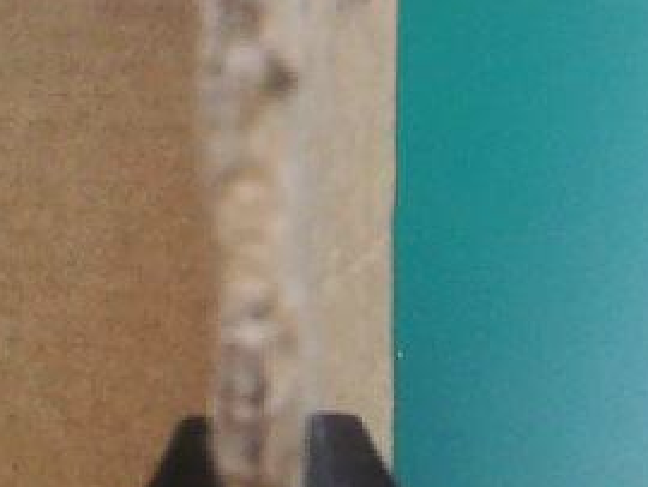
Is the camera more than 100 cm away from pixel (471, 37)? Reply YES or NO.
NO
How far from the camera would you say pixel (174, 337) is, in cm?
Maybe 18.7 cm.
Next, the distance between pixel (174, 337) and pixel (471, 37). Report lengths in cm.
Around 46.2 cm.
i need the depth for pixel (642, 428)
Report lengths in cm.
49.7 cm from the camera.
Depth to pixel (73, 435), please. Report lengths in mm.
193 mm from the camera.
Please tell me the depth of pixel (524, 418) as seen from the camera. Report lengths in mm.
That's 511 mm.
